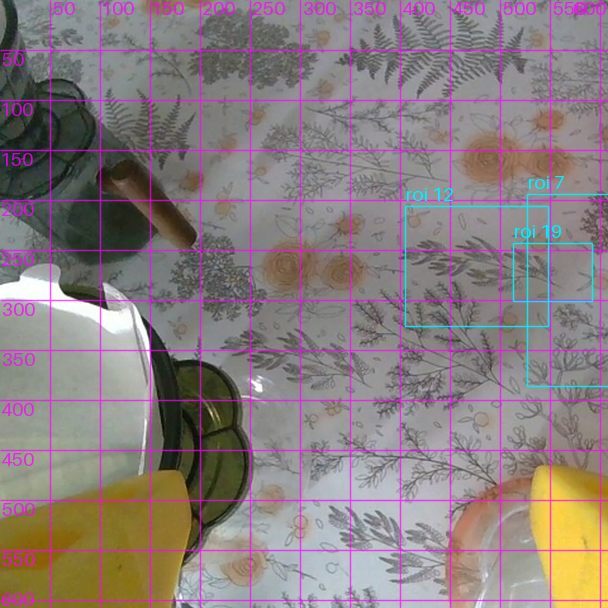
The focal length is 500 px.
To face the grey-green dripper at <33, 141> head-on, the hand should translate 18.9 cm left and 3.6 cm up.
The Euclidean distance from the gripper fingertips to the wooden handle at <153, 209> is 28.4 cm.
